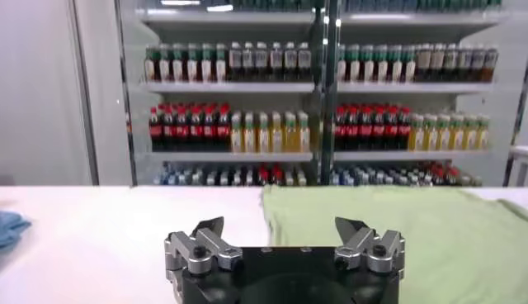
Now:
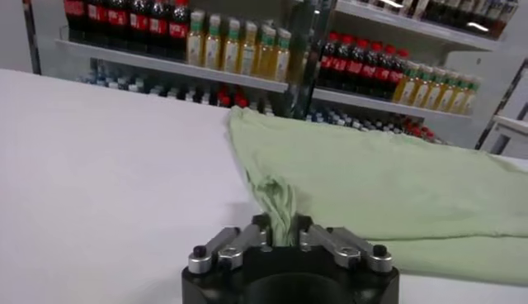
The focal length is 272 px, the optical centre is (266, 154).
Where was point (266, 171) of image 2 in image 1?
[284, 220]
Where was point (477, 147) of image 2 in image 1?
[506, 177]
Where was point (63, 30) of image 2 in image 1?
[149, 146]
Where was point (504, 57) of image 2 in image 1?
[502, 95]
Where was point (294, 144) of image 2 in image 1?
[303, 203]
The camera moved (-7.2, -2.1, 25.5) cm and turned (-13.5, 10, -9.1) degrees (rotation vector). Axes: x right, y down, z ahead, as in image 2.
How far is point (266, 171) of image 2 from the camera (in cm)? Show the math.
Same point in image 1: (284, 220)
Lens distortion: small
Without the rotation = (284, 220) rotated by (13.5, -10, 9.1) degrees = (231, 153)
Shift in x = 231 - 266 = -35 px
Pixels from centre = 231 - 266 = -35 px
Depth = (focal length * move right - pixels from centre * move ahead) / shift = (272 * (-7.2) - (-35) * 25.5) / (-35) = (-1958.4 - (-892.5)) / (-35) = -1065.9 / (-35) = 30.5 cm
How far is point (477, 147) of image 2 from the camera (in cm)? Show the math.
Same point in image 1: (506, 177)
Lens distortion: small
Without the rotation = (506, 177) rotated by (13.5, -10, 9.1) degrees = (430, 143)
Shift in x = 430 - 477 = -47 px
Pixels from centre = 430 - 266 = 164 px
Depth = (focal length * move right - pixels from centre * move ahead) / shift = (272 * (-7.2) - 164 * 25.5) / (-47) = (-1958.4 - 4182) / (-47) = -6140.4 / (-47) = 130.6 cm
